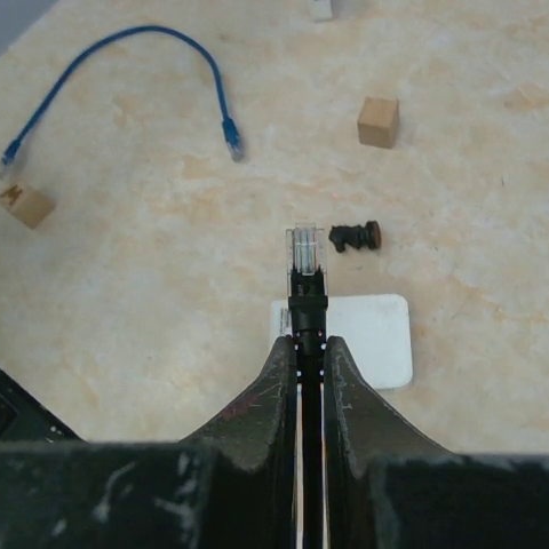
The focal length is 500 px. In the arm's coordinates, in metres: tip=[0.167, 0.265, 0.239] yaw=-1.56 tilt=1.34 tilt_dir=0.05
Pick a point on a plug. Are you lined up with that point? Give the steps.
Plug: at (305, 252)
Where the gripper would land if it went straight down: (315, 346)
Error right in the image ≈ 0.000 m
Error up in the image ≈ 0.022 m
Image right, in the arm's axes = (cos(yaw), sin(yaw)) = (cos(-1.56), sin(-1.56)) = (0.011, -1.000)
Image up, in the arm's axes = (-sin(yaw), cos(yaw)) = (1.000, 0.011)
Move = error right × image right + error up × image up = 0.000 × (0.011, -1.000) + 0.022 × (1.000, 0.011) = (0.022, 0.000) m
New position = tip + move = (0.167, 0.265) + (0.022, 0.000) = (0.189, 0.265) m
Length of the move = √(0.022² + 0.000²) = 0.022 m
Lined up (within 0.02 m)? 0.022 ≥ 0.02, so no
